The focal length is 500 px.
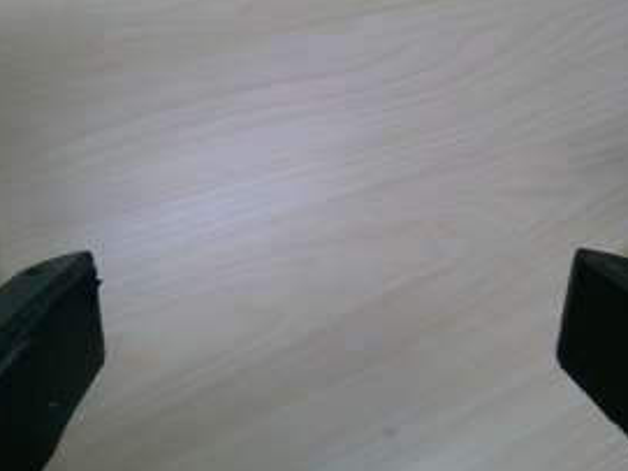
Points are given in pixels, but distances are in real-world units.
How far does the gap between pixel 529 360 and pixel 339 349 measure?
0.13 meters

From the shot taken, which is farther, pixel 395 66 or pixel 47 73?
pixel 395 66

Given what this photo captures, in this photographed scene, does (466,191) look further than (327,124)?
Yes

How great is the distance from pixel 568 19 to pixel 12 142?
403mm

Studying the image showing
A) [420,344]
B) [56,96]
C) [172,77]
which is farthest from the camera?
[420,344]

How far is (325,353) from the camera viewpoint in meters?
0.29

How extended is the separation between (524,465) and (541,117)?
23.8 cm

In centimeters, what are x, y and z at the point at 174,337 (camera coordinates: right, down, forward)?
(-7.4, 5.4, 26.4)

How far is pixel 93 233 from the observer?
258 millimetres

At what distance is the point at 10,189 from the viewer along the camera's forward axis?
0.25 meters

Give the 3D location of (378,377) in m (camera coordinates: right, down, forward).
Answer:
(0.038, 0.083, 0.299)

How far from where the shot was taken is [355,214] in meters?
0.31

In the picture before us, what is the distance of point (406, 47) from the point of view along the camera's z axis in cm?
34.6

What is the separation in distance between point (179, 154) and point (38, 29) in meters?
0.10

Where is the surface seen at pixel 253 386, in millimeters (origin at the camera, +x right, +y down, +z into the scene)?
(-33, 82, 273)

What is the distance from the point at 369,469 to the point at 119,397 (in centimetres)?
14.5

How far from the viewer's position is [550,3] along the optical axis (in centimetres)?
39.9

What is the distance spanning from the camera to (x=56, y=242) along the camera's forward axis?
251 mm

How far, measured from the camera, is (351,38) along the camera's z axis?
1.091ft

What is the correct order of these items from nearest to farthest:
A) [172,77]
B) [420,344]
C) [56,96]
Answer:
[56,96], [172,77], [420,344]

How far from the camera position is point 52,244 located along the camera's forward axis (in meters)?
0.25

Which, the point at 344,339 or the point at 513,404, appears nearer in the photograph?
the point at 344,339

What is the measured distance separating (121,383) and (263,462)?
86mm
